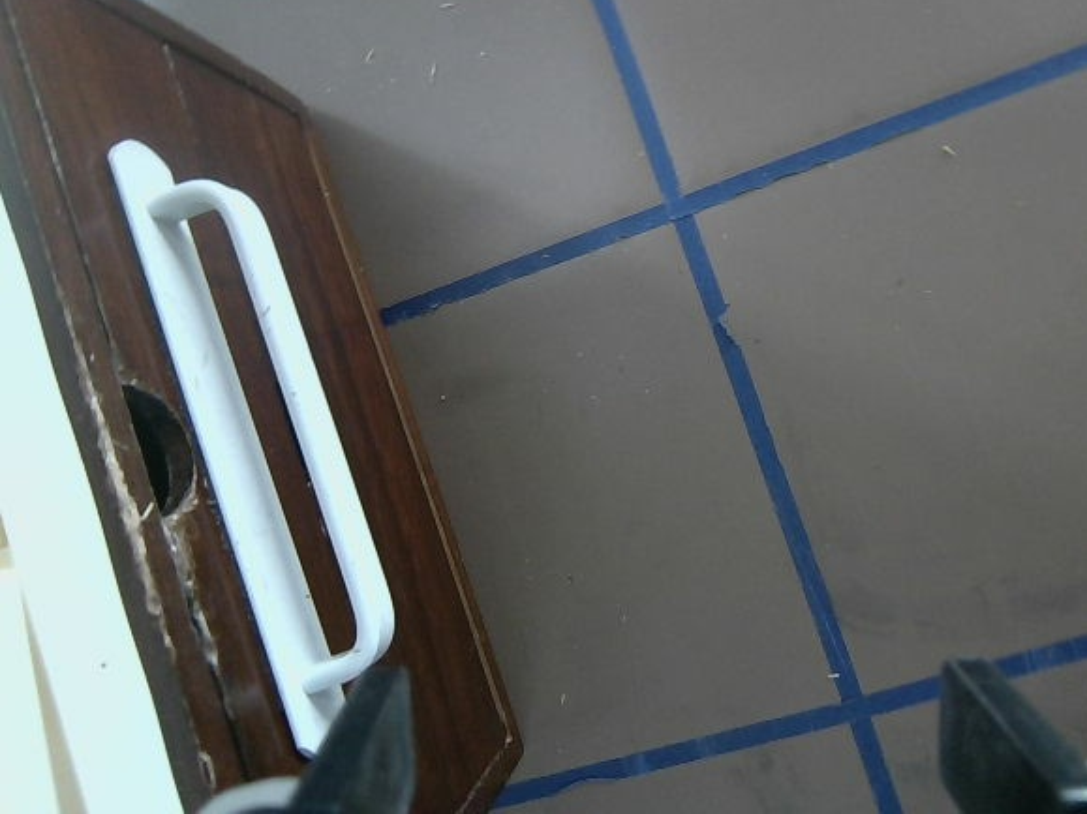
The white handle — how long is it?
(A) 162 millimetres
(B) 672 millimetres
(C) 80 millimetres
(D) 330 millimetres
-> (A)
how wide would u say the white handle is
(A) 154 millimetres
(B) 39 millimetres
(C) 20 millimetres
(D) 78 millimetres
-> (B)
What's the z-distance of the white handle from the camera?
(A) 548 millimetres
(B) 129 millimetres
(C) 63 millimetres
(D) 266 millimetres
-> (D)
